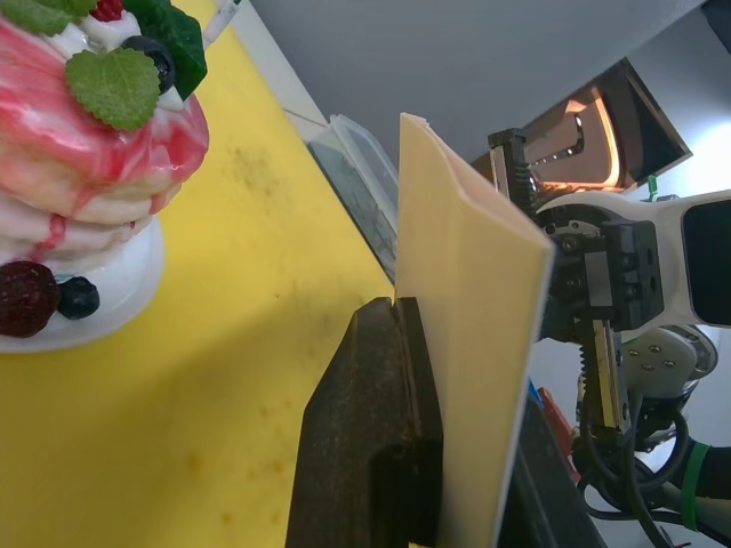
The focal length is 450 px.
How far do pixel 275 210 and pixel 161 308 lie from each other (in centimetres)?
15.9

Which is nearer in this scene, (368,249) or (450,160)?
(450,160)

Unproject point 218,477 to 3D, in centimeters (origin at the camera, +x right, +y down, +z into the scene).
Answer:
(-5.4, 7.4, 16.5)

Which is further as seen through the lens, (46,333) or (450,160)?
(46,333)

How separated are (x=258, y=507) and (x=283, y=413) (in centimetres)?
5.0

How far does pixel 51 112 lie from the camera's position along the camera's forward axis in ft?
0.354

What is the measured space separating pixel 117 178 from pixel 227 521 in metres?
0.121

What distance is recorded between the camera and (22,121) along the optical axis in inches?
4.13

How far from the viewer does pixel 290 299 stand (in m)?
0.283

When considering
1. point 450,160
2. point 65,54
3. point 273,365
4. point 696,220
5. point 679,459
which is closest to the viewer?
point 450,160

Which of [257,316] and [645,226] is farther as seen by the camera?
[257,316]

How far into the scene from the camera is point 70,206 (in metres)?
0.125

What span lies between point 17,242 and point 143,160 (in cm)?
4.2

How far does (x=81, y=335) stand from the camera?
145mm

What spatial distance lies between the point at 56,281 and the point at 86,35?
6.9 centimetres

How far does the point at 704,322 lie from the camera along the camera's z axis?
6.14 inches

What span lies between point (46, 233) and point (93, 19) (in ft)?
0.195

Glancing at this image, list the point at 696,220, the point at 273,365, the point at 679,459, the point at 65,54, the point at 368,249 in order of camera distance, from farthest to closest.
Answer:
the point at 368,249 > the point at 679,459 > the point at 273,365 > the point at 696,220 > the point at 65,54

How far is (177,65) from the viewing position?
0.133 m

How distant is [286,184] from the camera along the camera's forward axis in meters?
0.377

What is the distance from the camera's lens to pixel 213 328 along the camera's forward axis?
0.683ft

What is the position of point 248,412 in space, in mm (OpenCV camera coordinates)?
(-51, 60, 197)

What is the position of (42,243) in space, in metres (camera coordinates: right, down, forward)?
(-0.093, -0.010, 0.130)
